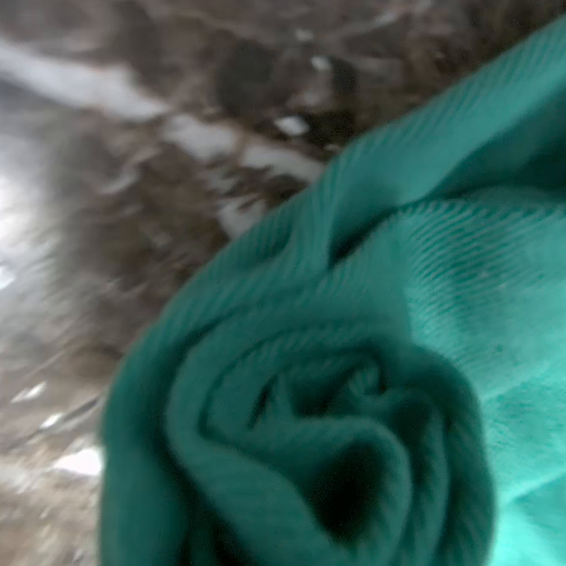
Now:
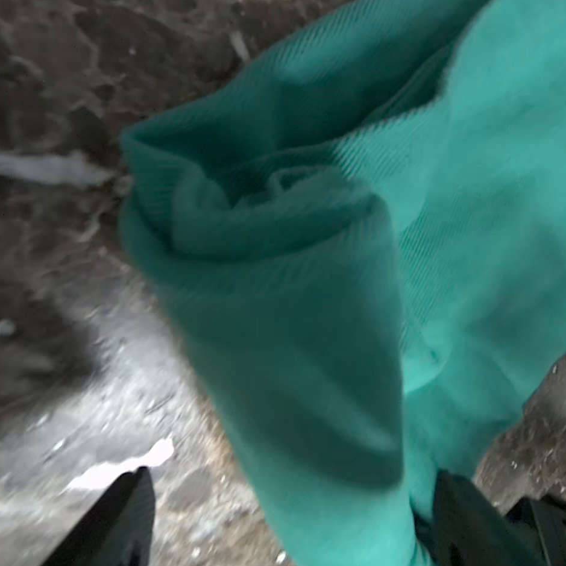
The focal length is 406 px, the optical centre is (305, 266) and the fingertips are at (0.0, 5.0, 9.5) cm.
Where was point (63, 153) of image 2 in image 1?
[99, 63]
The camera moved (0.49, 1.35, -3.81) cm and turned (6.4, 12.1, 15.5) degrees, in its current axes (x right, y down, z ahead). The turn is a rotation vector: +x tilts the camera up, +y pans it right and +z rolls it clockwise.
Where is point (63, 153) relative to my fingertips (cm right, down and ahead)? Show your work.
Same point in image 1: (99, 63)
Lens distortion: small
Without the rotation = (99, 63) rotated by (-6.4, -12.1, -15.5) degrees = (-59, 170)
Parallax in x = -59 - 63 = -122 px
Pixels from centre = -59 - 305 = -364 px
Depth = (focal length * move right - pixels from centre * move ahead) / parallax = (406 * 0.49 - (-364) * (-3.81)) / (-122) = (198.94 - 1386.84) / (-122) = -1187.9 / (-122) = 9.7 cm
Right of the camera ≈ -5.8 cm
Down from the camera ≈ -2.5 cm
From the fingertips = (right, down, depth) - fingertips = (-5.8, -2.5, 9.7) - (0.0, 5.0, 9.5) = (-5.8, -7.5, 0.2) cm
Would the fingertips close on that exact spot? no
